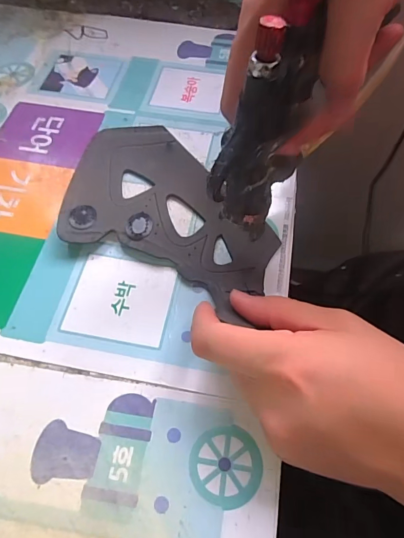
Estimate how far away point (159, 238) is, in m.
0.281
